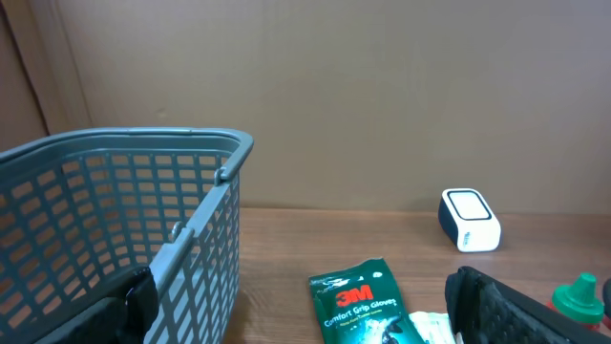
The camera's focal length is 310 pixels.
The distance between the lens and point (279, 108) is seventy centimetres.
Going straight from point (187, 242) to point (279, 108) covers fifty-one centimetres.
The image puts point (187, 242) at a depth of twenty-two centimetres.
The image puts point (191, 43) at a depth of sixty-five centimetres.
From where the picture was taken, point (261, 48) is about sixty-five centimetres away.
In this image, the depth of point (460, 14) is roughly sixty centimetres.
